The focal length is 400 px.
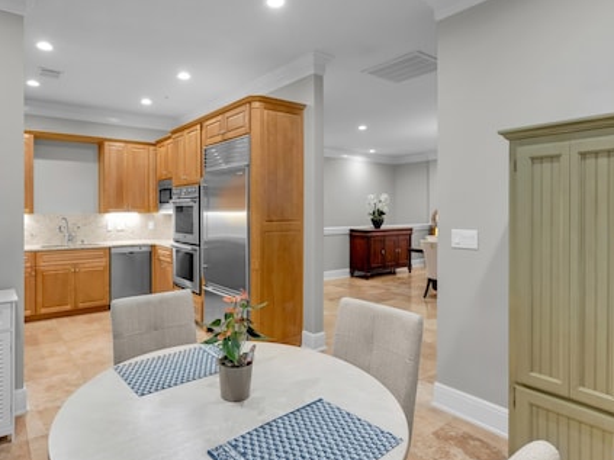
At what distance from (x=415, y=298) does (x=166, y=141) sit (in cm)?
462

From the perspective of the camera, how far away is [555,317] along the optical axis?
6.58 feet

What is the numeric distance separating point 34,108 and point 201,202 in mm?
2757

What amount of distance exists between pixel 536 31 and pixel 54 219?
19.3ft

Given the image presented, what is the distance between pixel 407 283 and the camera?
26.6 feet

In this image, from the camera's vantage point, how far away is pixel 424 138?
8261 millimetres

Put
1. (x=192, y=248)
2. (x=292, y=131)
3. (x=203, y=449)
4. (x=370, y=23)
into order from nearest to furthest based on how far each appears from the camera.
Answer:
(x=203, y=449), (x=370, y=23), (x=292, y=131), (x=192, y=248)

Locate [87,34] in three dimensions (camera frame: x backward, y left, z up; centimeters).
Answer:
(-313, 190, 170)

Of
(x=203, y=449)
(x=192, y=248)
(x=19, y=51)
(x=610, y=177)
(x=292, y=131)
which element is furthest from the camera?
(x=192, y=248)

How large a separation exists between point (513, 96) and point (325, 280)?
6.08 m

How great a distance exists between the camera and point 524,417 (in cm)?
211

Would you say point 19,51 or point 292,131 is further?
point 292,131

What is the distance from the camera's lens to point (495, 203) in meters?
2.72

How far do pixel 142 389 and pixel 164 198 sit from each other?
4.72 meters

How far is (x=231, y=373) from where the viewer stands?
134 centimetres

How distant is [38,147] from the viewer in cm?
511

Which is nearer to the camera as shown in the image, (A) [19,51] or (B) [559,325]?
(B) [559,325]

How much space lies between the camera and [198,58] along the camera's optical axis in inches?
149

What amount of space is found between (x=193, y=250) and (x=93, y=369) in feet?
5.79

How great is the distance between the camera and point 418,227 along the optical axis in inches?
409

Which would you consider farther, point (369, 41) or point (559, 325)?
point (369, 41)

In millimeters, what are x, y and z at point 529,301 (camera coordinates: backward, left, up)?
(-2083, -1038, -332)

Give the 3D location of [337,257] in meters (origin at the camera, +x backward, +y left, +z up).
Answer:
(-8.87, -0.60, -0.58)
